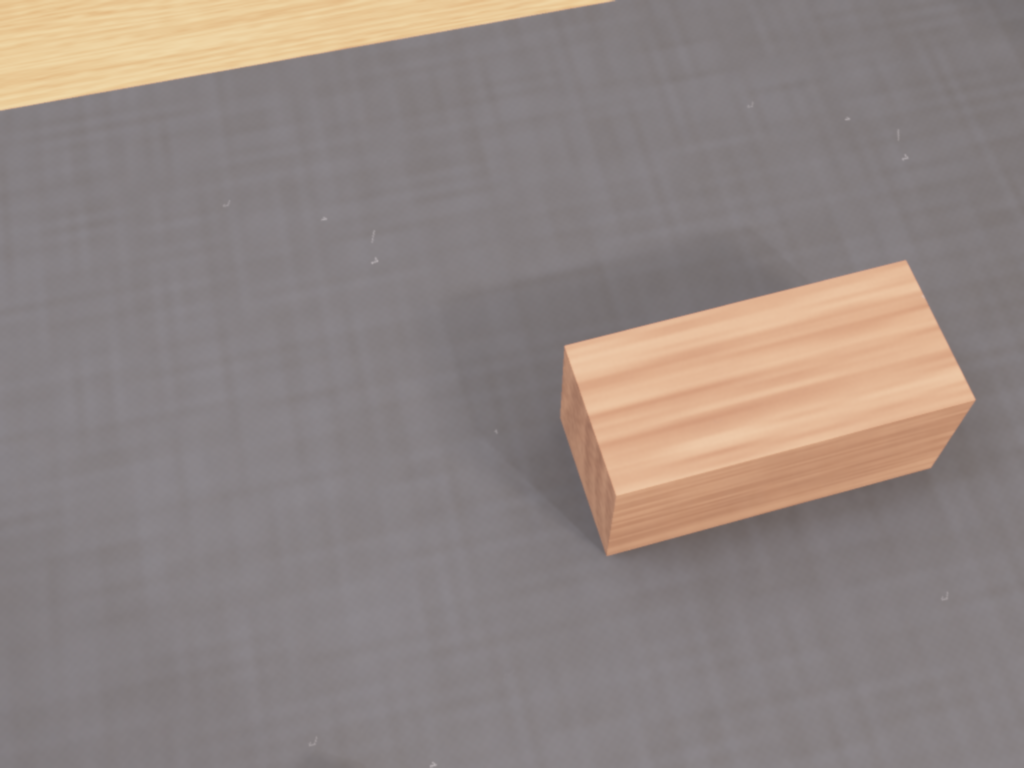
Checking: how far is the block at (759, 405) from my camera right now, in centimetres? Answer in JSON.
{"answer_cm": 30.8}
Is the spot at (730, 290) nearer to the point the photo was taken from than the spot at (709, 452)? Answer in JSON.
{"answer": false}
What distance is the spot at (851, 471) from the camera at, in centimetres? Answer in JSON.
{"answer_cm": 32.8}
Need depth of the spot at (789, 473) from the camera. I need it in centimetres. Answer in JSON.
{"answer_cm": 31.7}
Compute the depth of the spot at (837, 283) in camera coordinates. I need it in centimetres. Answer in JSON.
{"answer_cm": 32.3}
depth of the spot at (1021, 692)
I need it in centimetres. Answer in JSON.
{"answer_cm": 31.5}
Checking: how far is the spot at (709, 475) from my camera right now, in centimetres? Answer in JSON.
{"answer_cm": 30.3}
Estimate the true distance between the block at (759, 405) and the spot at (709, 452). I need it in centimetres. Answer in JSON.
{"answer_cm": 1.7}
